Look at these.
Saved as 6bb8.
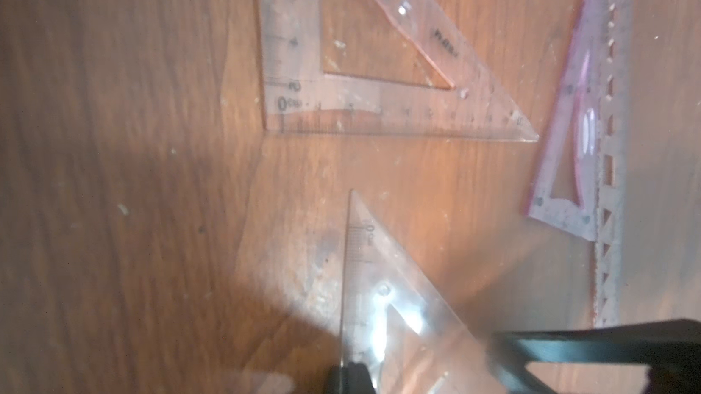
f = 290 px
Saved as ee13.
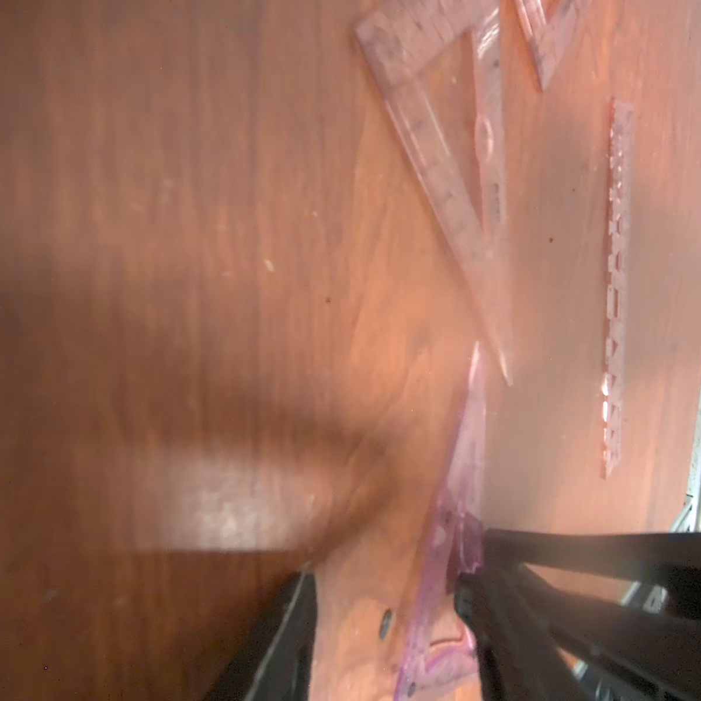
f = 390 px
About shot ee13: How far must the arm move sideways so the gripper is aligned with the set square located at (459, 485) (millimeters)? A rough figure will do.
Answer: Roughly 21 mm to the right.
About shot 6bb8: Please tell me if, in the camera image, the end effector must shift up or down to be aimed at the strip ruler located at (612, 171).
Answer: Should be up.
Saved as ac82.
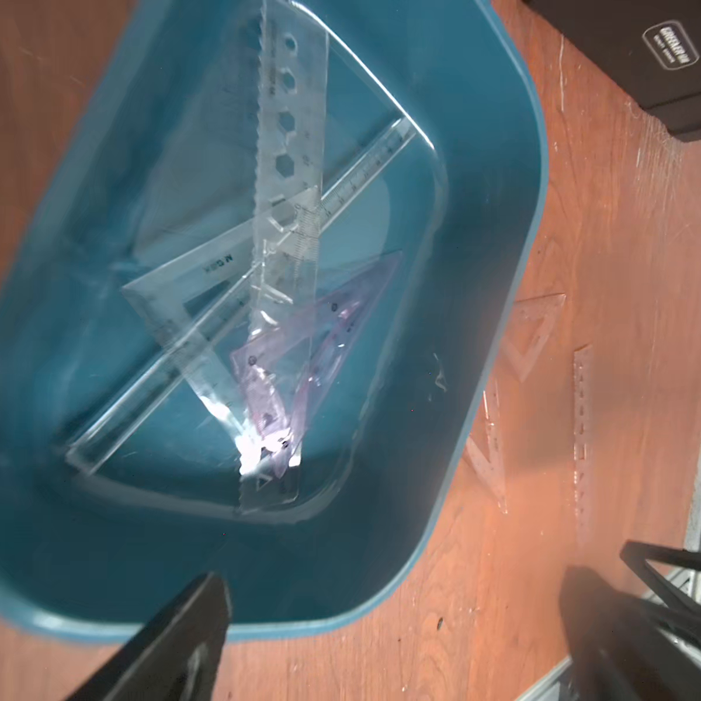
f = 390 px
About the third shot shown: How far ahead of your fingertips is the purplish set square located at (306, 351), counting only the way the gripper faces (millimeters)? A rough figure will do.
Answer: About 119 mm.
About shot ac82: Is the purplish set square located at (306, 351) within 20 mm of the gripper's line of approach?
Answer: No.
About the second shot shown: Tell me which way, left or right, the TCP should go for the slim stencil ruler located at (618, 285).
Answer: For the slim stencil ruler located at (618, 285), it's right.
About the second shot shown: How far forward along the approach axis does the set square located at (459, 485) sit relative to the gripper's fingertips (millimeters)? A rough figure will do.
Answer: The set square located at (459, 485) is 43 mm ahead.
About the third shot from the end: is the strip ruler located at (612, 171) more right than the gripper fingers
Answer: Yes.
